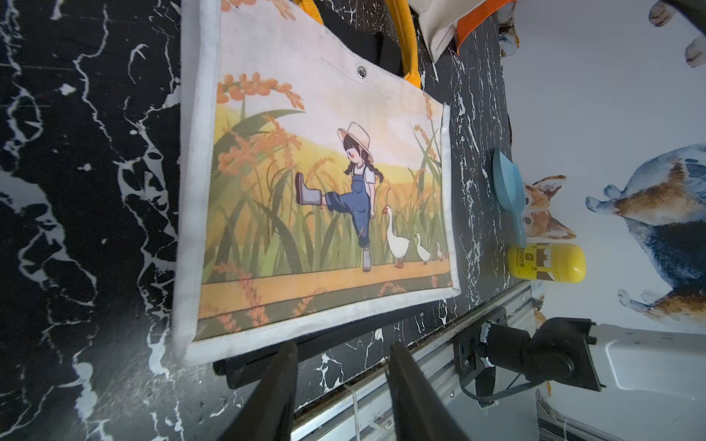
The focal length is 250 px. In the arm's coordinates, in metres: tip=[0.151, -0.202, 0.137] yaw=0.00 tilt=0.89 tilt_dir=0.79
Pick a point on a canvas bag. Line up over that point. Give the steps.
Canvas bag: at (273, 280)
Going straight down, the gripper lands at: (250, 307)
Offset right in the picture: about 0.016 m
Offset up in the picture: about 0.015 m
Picture right, in the arm's axes = (cos(yaw), sin(yaw)) = (cos(0.00), sin(0.00)) = (1.000, 0.000)
Picture up, in the arm's axes = (-sin(yaw), cos(yaw)) = (0.000, 1.000)
Move = offset right * picture right + offset up * picture up = 0.016 * (1.000, 0.000) + 0.015 * (0.000, 1.000) = (0.016, 0.015) m
New position = tip + move = (0.151, -0.202) + (0.016, 0.015) = (0.167, -0.187) m
Distance to move = sqrt(0.016^2 + 0.015^2) = 0.022 m
Already lined up (within 0.02 m)? 0.022 >= 0.02, so no
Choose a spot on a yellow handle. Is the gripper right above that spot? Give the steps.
Yellow handle: at (410, 37)
Going straight down, the gripper lands at: (250, 307)
Offset right in the picture: about 0.173 m
Offset up in the picture: about 0.274 m
Picture right, in the arm's axes = (cos(yaw), sin(yaw)) = (cos(0.00), sin(0.00)) = (1.000, 0.000)
Picture up, in the arm's axes = (-sin(yaw), cos(yaw)) = (0.000, 1.000)
Move = offset right * picture right + offset up * picture up = 0.173 * (1.000, 0.000) + 0.274 * (0.000, 1.000) = (0.173, 0.274) m
New position = tip + move = (0.151, -0.202) + (0.173, 0.274) = (0.324, 0.072) m
Distance to move = sqrt(0.173^2 + 0.274^2) = 0.324 m
Lined up (within 0.02 m)? 0.324 >= 0.02, so no
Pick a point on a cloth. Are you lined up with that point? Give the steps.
Cloth: at (351, 203)
Going straight down, the gripper lands at: (250, 307)
Offset right in the picture: about 0.095 m
Offset up in the picture: about 0.078 m
Picture right, in the arm's axes = (cos(yaw), sin(yaw)) = (cos(0.00), sin(0.00)) = (1.000, 0.000)
Picture up, in the arm's axes = (-sin(yaw), cos(yaw)) = (0.000, 1.000)
Move = offset right * picture right + offset up * picture up = 0.095 * (1.000, 0.000) + 0.078 * (0.000, 1.000) = (0.095, 0.078) m
New position = tip + move = (0.151, -0.202) + (0.095, 0.078) = (0.246, -0.124) m
Distance to move = sqrt(0.095^2 + 0.078^2) = 0.123 m
Lined up (within 0.02 m)? 0.123 >= 0.02, so no
